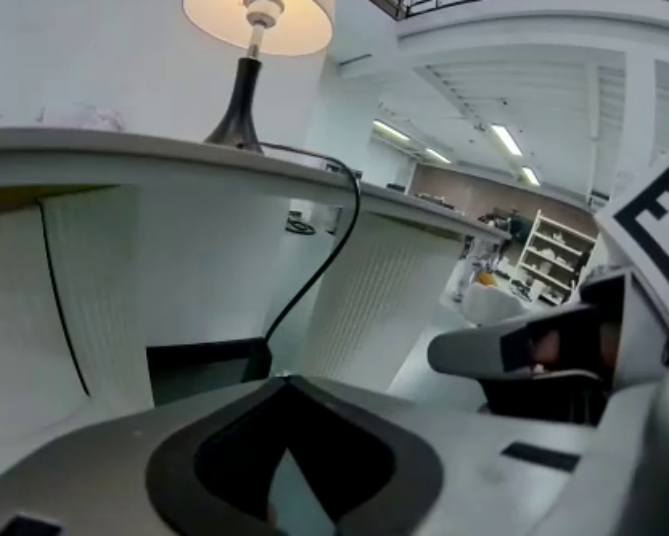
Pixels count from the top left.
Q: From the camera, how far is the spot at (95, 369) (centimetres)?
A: Around 18.0 cm.
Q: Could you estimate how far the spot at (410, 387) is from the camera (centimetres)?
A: The depth is 121.3 cm.
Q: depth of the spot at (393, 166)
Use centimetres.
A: The camera is 590.6 cm from the spot at (393, 166).
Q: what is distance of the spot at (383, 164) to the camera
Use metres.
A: 5.704 m, roughly.
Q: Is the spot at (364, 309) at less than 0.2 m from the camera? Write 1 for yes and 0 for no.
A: 0
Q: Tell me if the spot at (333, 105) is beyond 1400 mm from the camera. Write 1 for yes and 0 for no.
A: 1
